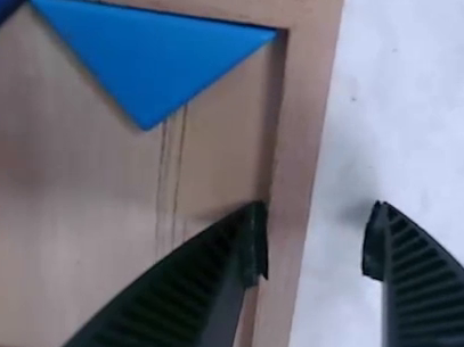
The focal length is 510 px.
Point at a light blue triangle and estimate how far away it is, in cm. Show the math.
Position in the image: (153, 59)
Opposite edges: (136, 122), (152, 11)
Size in the image = √((152 - 136)² + (122 - 11)²) = 112 px
Physical size ≈ 2.4 cm
Distance = focal length × physical size / size in the image = 510 × 2.4 / 112 = 10.9 cm
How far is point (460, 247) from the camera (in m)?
0.125
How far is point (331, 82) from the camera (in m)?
0.110
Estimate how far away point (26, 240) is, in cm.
12.7
